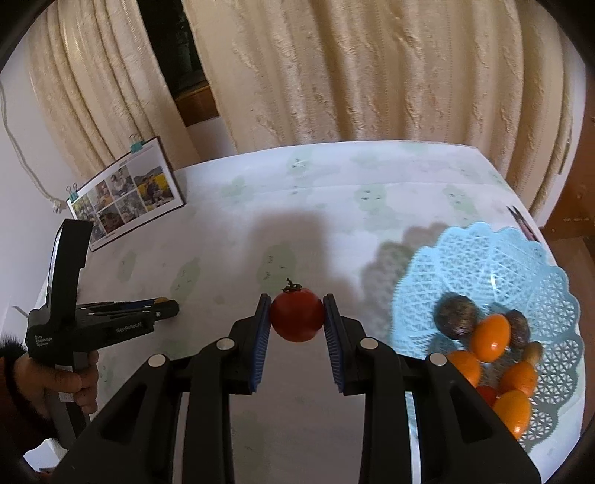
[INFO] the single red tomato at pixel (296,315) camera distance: 10.8cm
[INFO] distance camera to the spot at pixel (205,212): 35.4cm
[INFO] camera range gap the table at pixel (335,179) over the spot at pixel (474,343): 20.9cm
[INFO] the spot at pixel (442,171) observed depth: 30.5cm
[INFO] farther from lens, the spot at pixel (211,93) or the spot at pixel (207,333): The spot at pixel (211,93)
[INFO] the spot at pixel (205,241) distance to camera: 30.8cm
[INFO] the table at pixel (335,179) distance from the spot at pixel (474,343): 28.8cm
